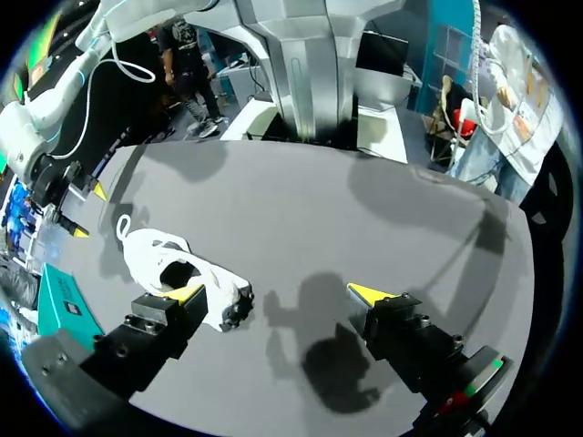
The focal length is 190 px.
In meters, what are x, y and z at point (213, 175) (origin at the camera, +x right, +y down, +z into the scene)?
(-0.162, -0.097, 0.407)

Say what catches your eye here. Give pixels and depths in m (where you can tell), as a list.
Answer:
- white shoe (178, 274): 0.305 m
- teal shoebox (65, 306)
- dark table (364, 209): 0.311 m

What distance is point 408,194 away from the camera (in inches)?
12.22

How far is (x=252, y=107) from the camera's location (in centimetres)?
93.2

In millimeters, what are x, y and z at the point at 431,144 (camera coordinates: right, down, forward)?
(1387, -702, 1343)

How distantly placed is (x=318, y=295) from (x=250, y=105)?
41.51 inches

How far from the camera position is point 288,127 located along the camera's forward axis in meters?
0.775

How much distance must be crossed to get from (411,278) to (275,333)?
0.726 feet

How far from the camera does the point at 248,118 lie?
87.8 cm

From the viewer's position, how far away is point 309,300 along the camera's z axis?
0.843 ft

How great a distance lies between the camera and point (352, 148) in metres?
0.713

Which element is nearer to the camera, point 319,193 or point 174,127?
point 319,193

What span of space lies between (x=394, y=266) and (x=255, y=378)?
0.888ft

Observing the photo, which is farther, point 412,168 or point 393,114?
point 393,114

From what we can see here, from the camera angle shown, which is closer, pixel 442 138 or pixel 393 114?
pixel 393 114

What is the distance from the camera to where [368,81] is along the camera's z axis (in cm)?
73.4

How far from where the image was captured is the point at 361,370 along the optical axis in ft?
0.628

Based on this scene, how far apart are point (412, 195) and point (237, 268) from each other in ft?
1.123
